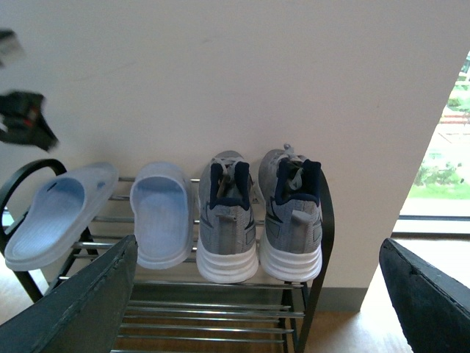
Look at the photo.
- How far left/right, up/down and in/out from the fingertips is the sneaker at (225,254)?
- 0.021 m left, 0.202 m down and 0.203 m forward in the hand's frame.
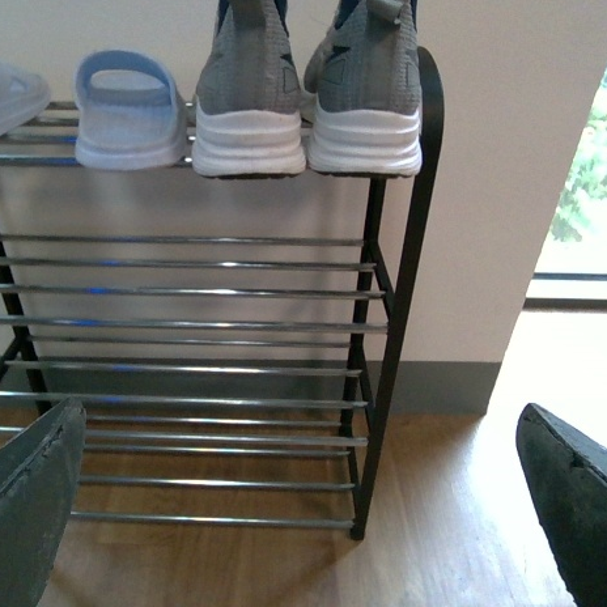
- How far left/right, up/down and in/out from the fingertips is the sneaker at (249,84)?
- 0.017 m left, 0.016 m up and 0.326 m forward in the hand's frame.
